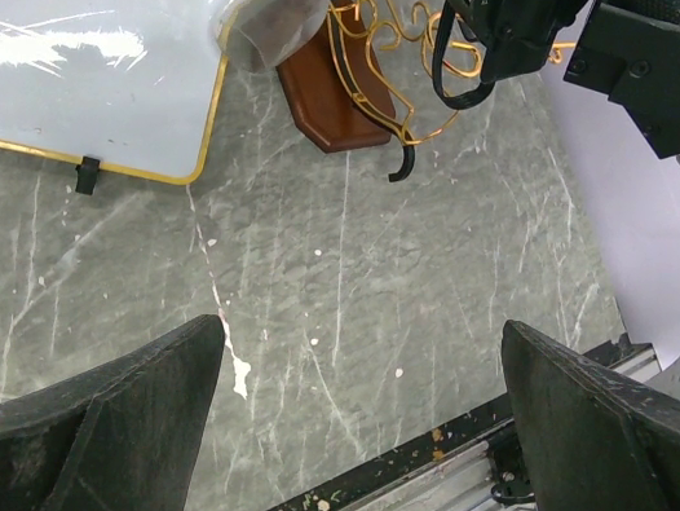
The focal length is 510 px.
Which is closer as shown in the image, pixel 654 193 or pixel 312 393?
pixel 312 393

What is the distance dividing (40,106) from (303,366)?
31.8 cm

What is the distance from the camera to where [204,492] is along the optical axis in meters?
0.439

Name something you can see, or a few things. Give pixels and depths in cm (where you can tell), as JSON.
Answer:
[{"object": "rack", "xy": [340, 62], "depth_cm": 58.6}, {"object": "held glass", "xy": [273, 18]}]

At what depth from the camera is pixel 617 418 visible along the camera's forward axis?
80mm

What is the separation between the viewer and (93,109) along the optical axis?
0.424m

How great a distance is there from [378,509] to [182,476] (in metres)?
0.447

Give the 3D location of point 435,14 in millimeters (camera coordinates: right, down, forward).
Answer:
(131, -330, 692)

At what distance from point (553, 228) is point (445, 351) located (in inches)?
11.25

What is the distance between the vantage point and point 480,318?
0.628 metres

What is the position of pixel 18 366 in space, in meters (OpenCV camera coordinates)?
(-0.249, 0.087, 0.401)

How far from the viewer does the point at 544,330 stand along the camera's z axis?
67.7 cm

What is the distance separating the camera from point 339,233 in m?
0.563

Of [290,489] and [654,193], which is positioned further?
[654,193]

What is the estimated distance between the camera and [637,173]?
0.747 metres

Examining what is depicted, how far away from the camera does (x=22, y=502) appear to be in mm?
65

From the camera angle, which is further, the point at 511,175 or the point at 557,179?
the point at 557,179

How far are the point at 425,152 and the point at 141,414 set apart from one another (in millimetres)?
597
